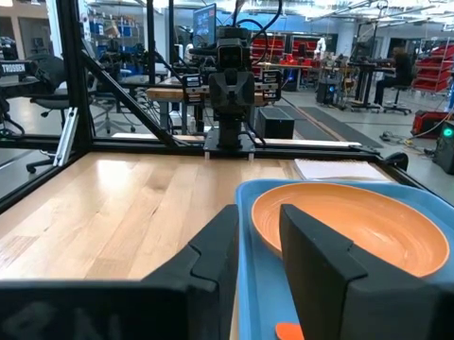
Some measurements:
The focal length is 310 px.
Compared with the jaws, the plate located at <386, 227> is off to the right.
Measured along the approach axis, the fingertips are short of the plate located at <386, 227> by 29.4 centimeters.
